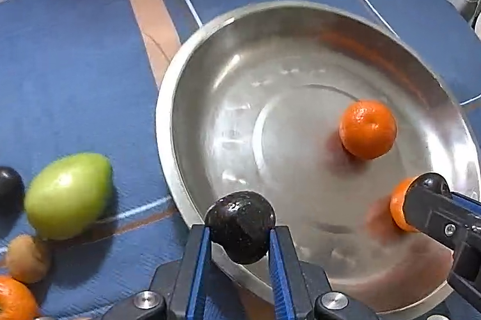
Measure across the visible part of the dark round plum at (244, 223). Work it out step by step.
Real span ≈ 2.5 cm
Opposite edges: (222, 247), (267, 200)
Apparent span = sqrt((267 - 222)^2 + (247 - 200)^2) = 65 px
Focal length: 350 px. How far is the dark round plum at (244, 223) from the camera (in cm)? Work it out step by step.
Depth = focal length * real span / apparent span = 350 * 2.5 / 65 = 13.5 cm
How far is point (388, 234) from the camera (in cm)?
20.4
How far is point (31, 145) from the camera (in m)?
0.184
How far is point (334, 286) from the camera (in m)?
0.179
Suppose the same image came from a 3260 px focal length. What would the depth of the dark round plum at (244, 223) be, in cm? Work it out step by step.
Depth = focal length * real span / apparent span = 3260 * 2.5 / 65 = 125.4 cm
